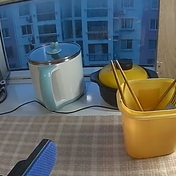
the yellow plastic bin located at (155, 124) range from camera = 31.0 cm.
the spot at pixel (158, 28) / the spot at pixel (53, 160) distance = 53.3 cm.
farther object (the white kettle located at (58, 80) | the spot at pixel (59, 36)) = The spot at pixel (59, 36).
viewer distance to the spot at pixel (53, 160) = 11.0 cm.
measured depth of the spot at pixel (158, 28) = 52.9 cm.
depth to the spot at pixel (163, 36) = 53.5 cm.
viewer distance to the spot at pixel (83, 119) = 51.4 cm.
